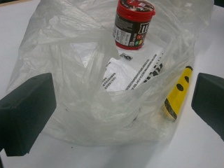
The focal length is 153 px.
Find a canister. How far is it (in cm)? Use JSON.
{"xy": [133, 22], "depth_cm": 25.4}
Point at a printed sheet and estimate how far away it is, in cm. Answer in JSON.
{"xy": [133, 70], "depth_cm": 25.8}
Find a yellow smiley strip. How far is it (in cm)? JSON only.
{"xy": [176, 92], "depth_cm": 20.2}
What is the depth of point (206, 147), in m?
0.18
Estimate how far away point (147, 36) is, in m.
0.33
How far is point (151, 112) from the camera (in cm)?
17.7
